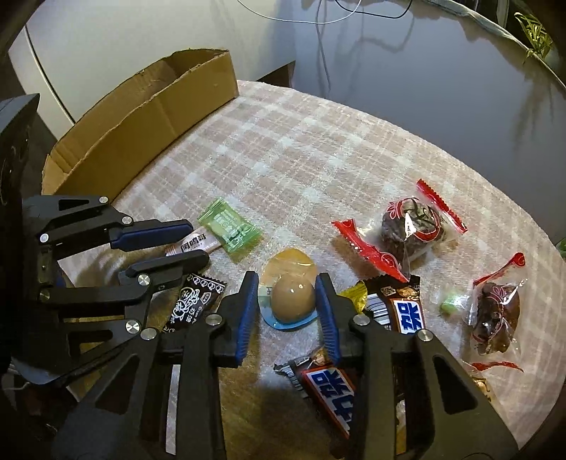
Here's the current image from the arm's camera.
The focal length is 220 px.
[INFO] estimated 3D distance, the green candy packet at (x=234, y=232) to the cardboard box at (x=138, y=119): 0.14 metres
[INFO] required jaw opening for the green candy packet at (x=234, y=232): 0.02 metres
